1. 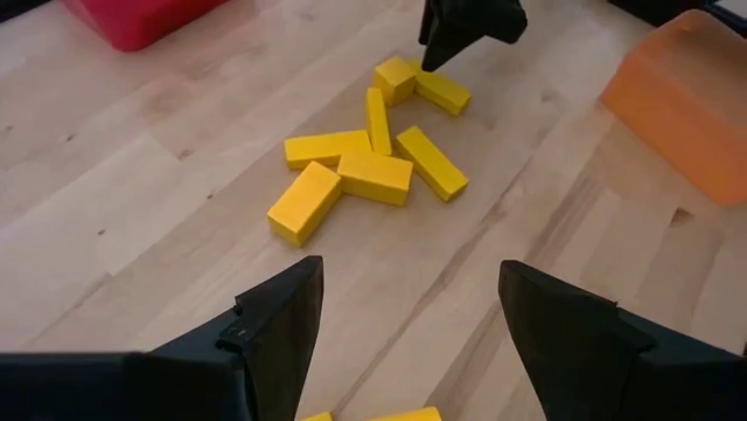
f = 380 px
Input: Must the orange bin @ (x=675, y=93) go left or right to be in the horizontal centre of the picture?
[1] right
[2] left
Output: [2]
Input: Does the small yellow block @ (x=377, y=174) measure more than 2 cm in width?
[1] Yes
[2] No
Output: [1]
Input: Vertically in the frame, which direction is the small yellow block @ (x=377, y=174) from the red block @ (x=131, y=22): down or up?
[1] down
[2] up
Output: [1]
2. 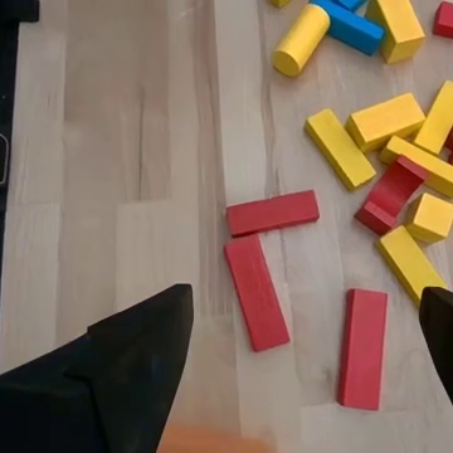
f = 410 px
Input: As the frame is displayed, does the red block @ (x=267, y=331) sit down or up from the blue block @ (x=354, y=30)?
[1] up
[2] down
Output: [2]
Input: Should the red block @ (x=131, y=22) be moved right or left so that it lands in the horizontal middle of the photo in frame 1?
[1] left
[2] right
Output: [2]
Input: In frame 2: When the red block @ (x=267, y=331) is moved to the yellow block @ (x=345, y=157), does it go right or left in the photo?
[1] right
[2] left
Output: [1]
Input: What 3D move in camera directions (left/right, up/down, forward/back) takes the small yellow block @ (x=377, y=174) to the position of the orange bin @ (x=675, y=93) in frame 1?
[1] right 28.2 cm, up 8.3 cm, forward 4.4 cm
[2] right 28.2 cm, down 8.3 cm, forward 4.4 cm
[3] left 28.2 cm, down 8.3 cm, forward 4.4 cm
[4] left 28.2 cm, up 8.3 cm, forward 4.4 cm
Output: [1]
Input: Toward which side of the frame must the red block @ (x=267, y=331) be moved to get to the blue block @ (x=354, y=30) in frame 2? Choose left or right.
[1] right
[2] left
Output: [1]
